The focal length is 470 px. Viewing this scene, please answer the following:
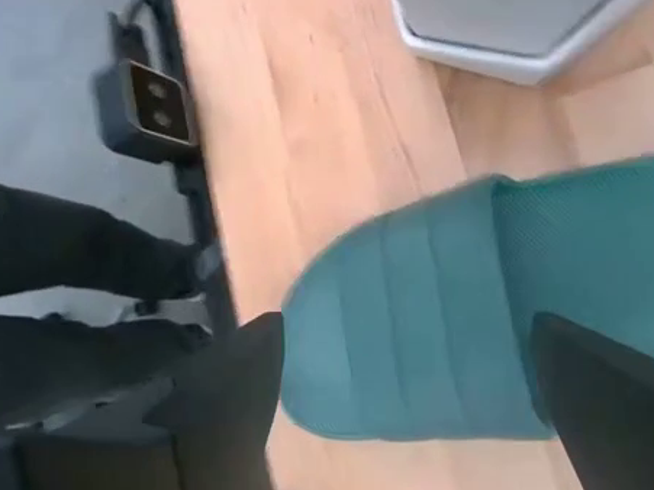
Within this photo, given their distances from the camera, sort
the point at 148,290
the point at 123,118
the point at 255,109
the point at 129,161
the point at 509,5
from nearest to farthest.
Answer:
the point at 509,5 < the point at 123,118 < the point at 255,109 < the point at 148,290 < the point at 129,161

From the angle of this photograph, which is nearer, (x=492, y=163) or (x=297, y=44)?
(x=492, y=163)

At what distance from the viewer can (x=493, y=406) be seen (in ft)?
0.519

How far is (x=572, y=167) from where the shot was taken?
207mm

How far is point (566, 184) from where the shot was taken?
0.183 m

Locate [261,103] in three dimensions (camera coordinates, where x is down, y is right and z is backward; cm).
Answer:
(-8.5, -3.8, -28.6)

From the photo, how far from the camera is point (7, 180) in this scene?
5.750ft

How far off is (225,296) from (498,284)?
0.180 metres

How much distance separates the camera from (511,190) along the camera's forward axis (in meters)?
0.188

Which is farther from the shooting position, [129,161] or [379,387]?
[129,161]

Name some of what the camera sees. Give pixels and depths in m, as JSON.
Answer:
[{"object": "teal slide", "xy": [580, 266], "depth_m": 0.179}, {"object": "light wooden tabletop", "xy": [302, 142], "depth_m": 0.272}, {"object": "white pot", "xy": [519, 25], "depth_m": 0.173}]

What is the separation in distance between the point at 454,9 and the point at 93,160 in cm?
161.2

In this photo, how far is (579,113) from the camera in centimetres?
20.7

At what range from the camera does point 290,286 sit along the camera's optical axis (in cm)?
26.9

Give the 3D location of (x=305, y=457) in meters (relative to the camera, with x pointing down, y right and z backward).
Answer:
(0.118, -0.011, -0.259)

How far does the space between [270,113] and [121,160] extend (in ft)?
4.516

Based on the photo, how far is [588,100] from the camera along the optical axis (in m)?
0.205

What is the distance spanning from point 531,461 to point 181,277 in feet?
3.367
